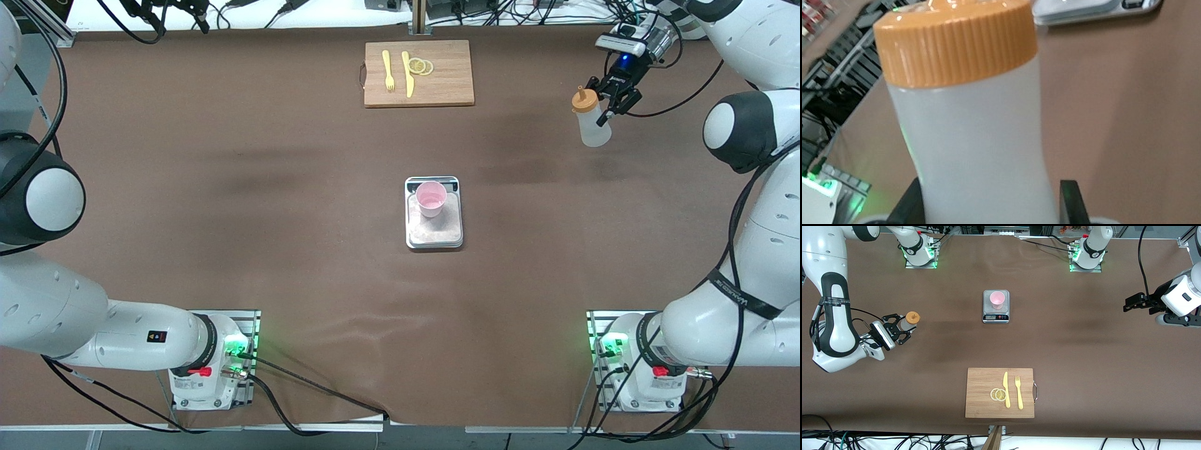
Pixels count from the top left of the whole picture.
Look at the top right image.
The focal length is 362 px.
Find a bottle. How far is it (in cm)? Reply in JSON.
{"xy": [974, 138], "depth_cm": 10.4}
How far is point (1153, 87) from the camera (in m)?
0.38
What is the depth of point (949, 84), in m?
0.10
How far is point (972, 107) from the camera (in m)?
0.10
